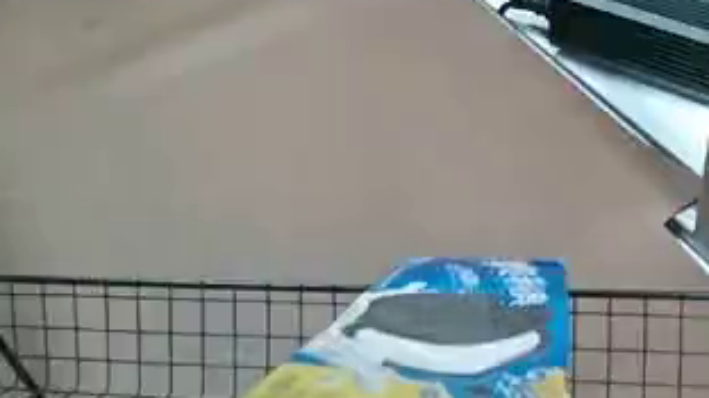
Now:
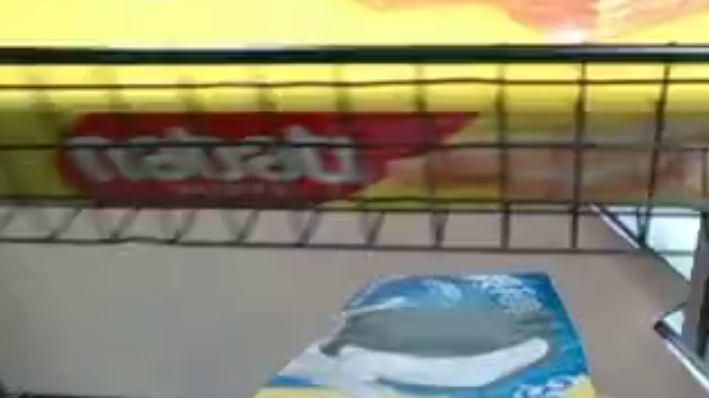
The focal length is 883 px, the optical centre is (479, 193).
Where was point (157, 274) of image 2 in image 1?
[143, 179]
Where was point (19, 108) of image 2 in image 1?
out of view
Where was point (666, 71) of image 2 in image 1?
out of view
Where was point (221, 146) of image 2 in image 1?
out of view
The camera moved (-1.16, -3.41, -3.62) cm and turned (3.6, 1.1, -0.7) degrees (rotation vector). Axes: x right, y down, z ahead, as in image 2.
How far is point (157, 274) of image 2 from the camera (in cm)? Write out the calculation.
Same point in image 1: (143, 179)
Lens distortion: small
Corrected for the turn = (143, 179) rotated by (-3.6, -1.1, 0.7) degrees = (123, 230)
Shift in y = 230 - 274 = -44 px
Pixels from centre = 230 - 193 = 37 px
Depth = (focal length * move down - pixels from centre * move ahead) / shift = (883 * (-3.41) - 37 * (-3.62)) / (-44) = (-3011.03 - (-133.94)) / (-44) = -2877.09 / (-44) = 65.4 cm
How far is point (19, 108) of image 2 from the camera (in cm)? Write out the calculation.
Same point in image 1: out of view, so can't triangulate
Estimated depth ≈ 14.8 cm
